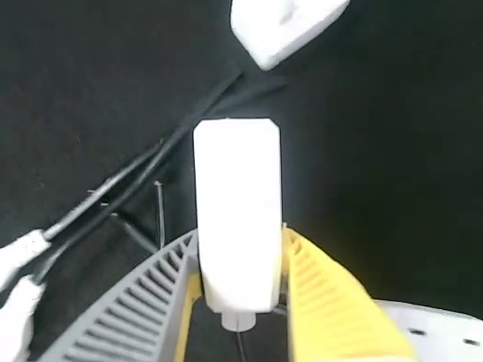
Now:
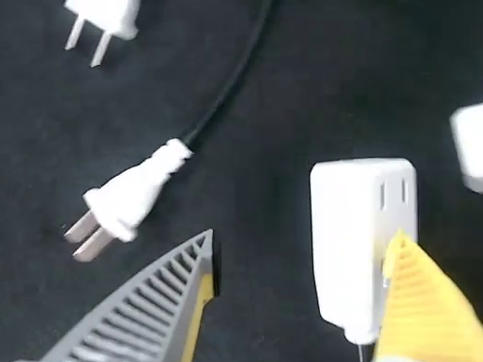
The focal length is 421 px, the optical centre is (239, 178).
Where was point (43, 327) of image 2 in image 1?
out of view
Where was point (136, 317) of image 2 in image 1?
on the gripper
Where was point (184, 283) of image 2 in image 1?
on the gripper
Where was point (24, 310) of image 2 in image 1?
out of view
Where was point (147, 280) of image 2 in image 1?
on the gripper
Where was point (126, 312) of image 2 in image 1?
on the gripper
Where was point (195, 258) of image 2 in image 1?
on the gripper
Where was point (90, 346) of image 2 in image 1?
on the gripper
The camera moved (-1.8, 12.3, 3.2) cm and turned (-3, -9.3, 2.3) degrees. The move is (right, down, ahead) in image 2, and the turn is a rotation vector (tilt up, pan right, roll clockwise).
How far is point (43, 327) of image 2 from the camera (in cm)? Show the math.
Same point in image 1: out of view, so can't triangulate
Estimated depth ≈ 16.1 cm
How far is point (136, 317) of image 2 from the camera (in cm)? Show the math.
Same point in image 1: it moves with the camera, so can't triangulate
Estimated depth ≈ 9.1 cm
